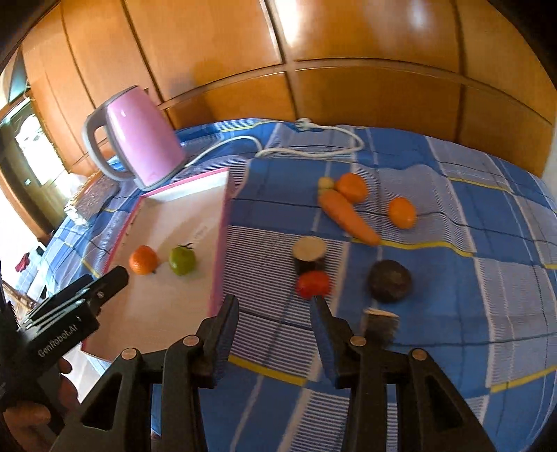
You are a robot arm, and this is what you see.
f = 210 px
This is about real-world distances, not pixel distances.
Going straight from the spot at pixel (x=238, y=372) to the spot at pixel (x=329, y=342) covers 11.9 centimetres.
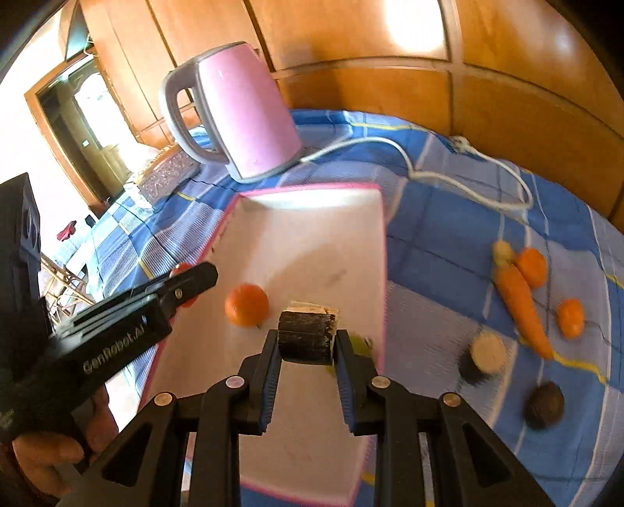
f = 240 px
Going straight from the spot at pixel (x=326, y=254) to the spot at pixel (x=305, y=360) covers 14.9 centimetres.
